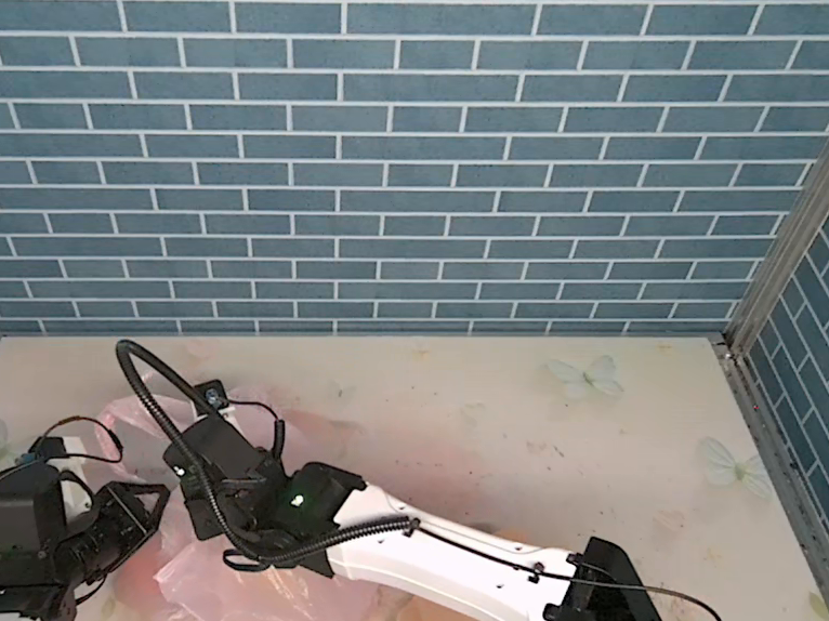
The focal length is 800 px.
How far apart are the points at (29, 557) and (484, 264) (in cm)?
76.7
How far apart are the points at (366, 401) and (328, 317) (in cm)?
17.6
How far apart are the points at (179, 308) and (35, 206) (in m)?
0.253
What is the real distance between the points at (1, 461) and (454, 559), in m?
0.745
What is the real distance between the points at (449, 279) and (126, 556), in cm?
64.8
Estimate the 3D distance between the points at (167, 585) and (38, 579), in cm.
14.6
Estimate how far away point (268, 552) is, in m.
0.615
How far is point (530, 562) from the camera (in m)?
0.562
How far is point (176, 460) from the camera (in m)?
0.639
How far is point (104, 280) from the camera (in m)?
1.188
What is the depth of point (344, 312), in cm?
124.8
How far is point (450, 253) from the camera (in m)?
1.145
